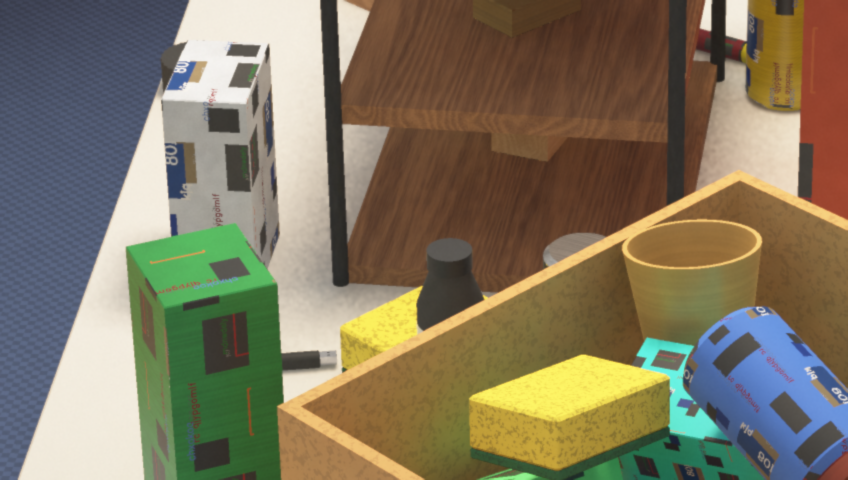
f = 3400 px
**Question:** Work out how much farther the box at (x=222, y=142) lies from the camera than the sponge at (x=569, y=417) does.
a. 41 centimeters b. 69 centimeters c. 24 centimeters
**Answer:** a. 41 centimeters

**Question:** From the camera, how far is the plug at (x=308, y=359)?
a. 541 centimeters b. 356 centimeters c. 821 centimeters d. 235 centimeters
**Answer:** d. 235 centimeters

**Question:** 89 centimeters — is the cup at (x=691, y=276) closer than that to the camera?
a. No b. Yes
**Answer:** a. No

